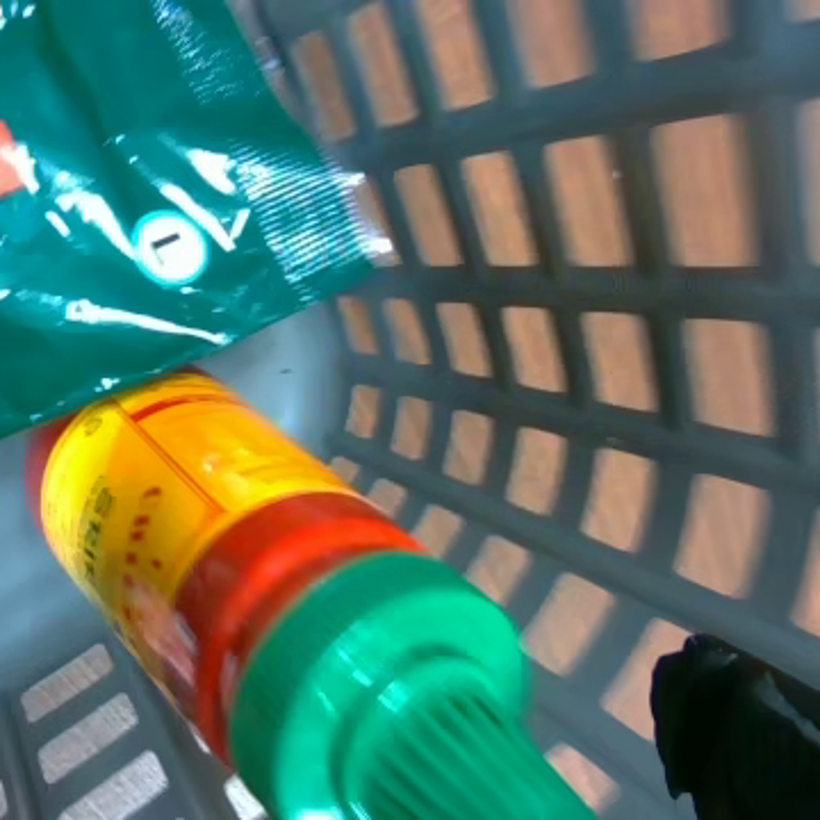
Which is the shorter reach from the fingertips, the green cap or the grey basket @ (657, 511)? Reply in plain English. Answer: Looks like the green cap.
